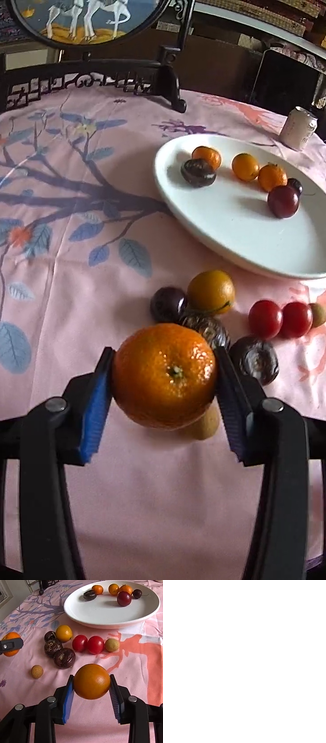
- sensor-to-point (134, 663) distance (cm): 17.2
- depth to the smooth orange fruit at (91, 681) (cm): 10.1
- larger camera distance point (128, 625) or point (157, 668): point (128, 625)
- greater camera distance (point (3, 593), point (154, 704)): point (3, 593)
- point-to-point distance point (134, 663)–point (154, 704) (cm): 7.5
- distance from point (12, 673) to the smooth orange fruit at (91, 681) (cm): 21.9
